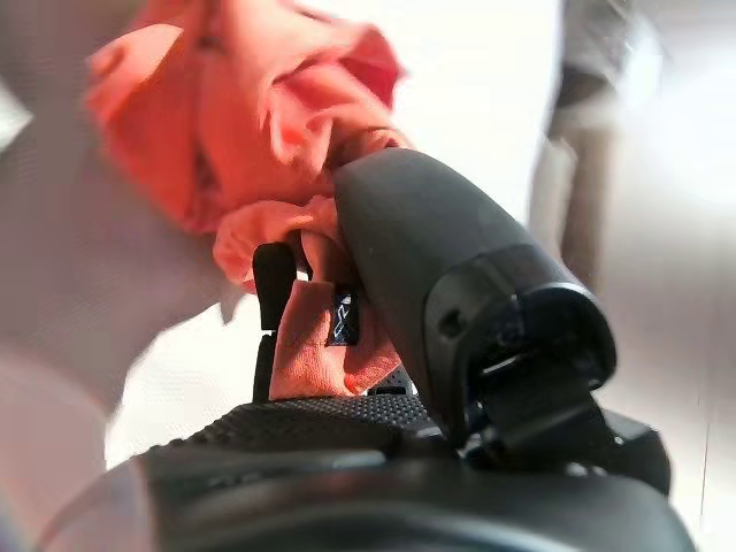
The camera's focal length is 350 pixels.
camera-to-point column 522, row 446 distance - 4.9 centimeters.
